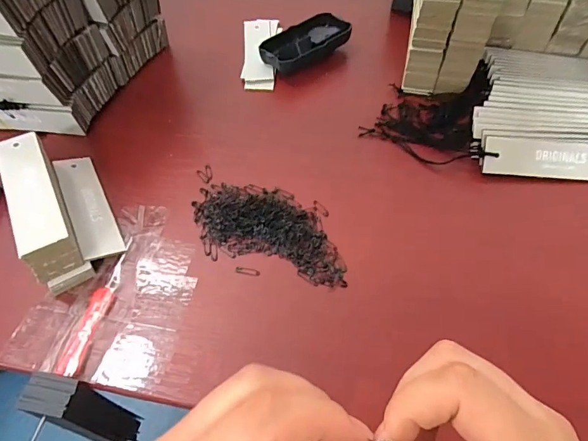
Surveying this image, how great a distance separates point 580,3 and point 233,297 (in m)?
0.411

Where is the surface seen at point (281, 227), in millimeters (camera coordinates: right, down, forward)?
(-10, 6, 343)

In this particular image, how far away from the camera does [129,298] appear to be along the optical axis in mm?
313

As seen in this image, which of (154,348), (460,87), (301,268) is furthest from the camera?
(460,87)

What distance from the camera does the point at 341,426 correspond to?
15.3cm

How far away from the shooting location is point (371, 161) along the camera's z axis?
0.392 metres

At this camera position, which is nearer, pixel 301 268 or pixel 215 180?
pixel 301 268

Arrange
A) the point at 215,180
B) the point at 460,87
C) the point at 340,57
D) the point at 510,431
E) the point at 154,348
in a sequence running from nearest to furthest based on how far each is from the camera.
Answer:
the point at 510,431 < the point at 154,348 < the point at 215,180 < the point at 460,87 < the point at 340,57

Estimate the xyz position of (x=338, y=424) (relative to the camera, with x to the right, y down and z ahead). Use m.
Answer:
(0.016, 0.074, 0.153)

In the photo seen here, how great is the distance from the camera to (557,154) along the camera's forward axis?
0.369 m

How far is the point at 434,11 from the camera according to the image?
382mm

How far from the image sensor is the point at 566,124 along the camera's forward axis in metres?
0.390

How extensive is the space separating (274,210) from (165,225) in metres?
0.092

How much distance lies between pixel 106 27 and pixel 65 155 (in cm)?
13.5

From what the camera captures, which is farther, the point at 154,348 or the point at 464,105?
the point at 464,105

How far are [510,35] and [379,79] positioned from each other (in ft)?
0.545

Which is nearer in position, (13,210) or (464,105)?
(13,210)

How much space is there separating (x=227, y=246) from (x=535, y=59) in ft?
1.210

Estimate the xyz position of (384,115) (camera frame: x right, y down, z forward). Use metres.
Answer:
(0.093, -0.108, 0.430)

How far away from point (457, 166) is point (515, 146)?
0.050 meters

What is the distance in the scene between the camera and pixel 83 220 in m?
0.345

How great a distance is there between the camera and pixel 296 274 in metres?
0.322

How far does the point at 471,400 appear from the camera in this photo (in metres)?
0.146
